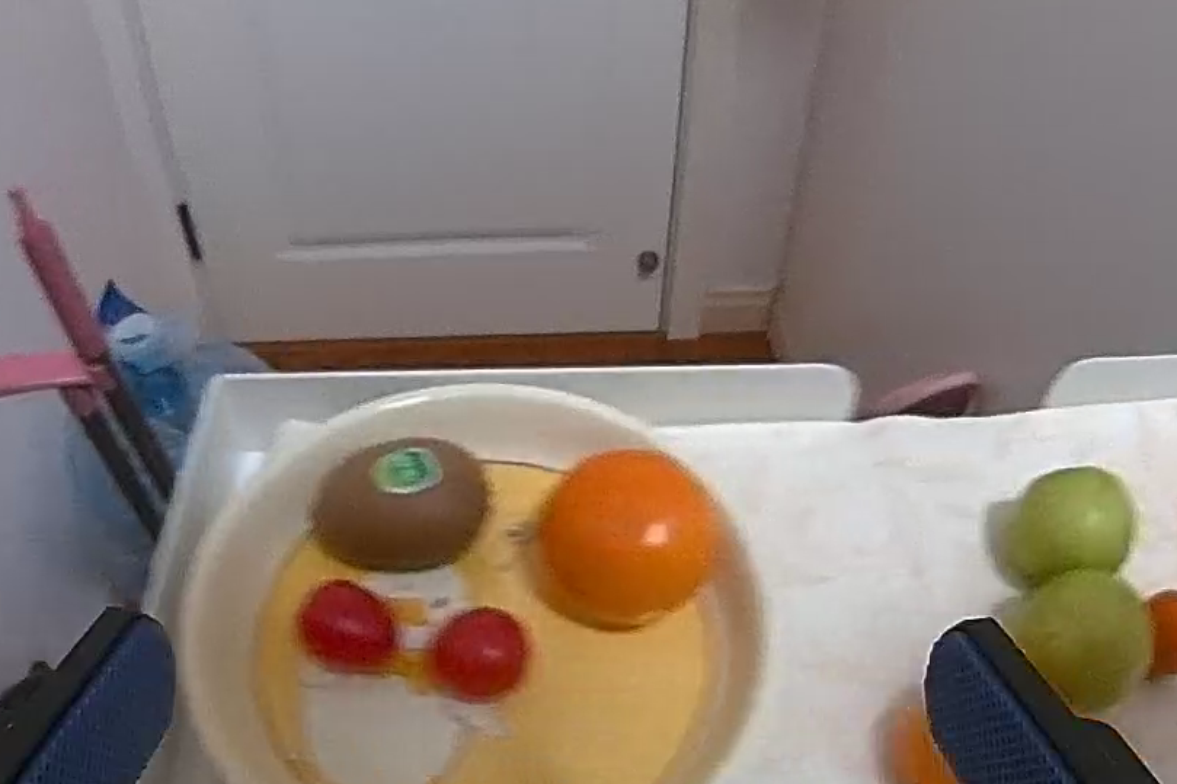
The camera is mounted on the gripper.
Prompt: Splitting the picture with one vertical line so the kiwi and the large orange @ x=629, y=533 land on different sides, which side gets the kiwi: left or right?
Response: left

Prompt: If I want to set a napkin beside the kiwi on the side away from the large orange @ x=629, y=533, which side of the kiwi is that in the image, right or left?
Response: left

